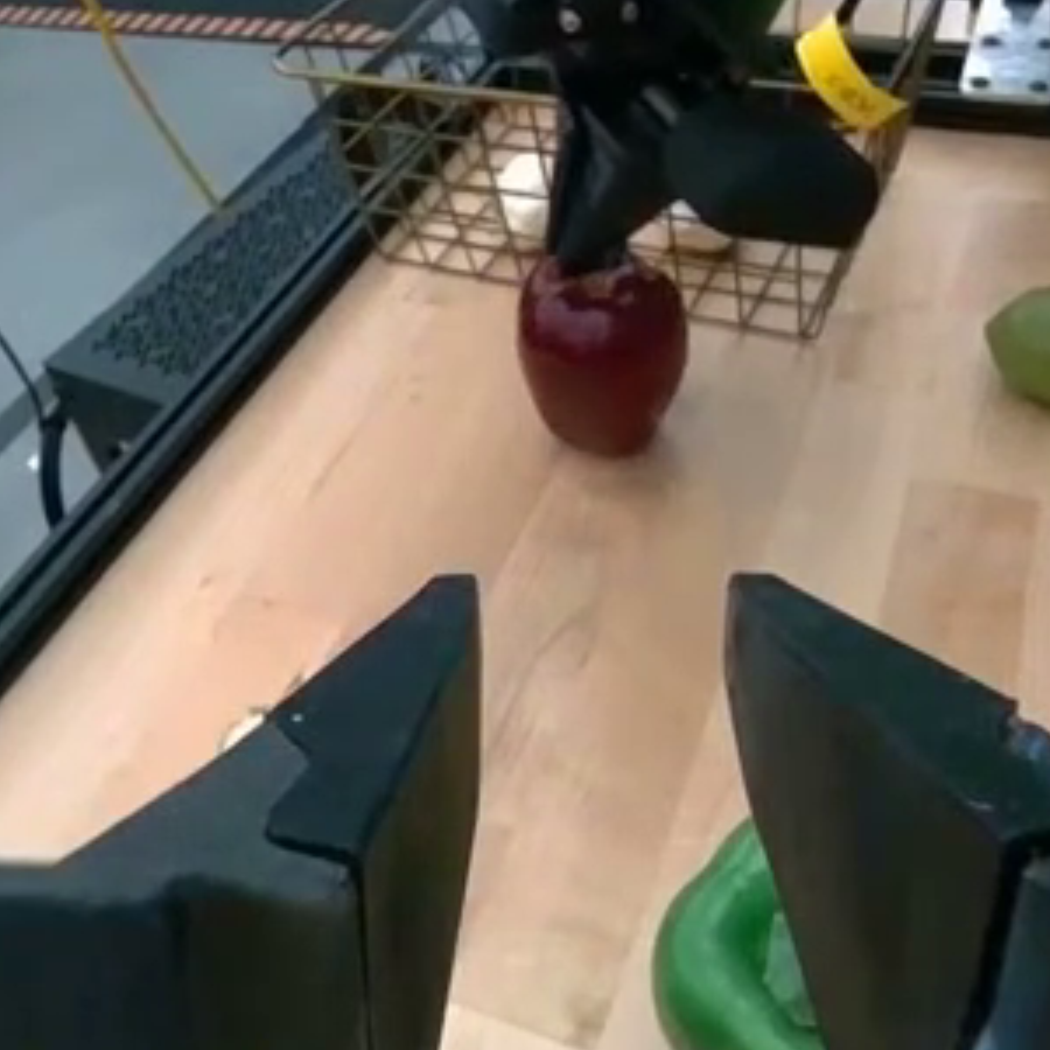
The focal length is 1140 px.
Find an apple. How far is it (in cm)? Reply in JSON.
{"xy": [600, 316], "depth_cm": 43.8}
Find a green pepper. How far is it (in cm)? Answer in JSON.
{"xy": [722, 967], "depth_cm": 25.8}
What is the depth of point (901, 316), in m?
0.53
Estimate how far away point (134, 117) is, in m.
2.72
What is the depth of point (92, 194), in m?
2.48
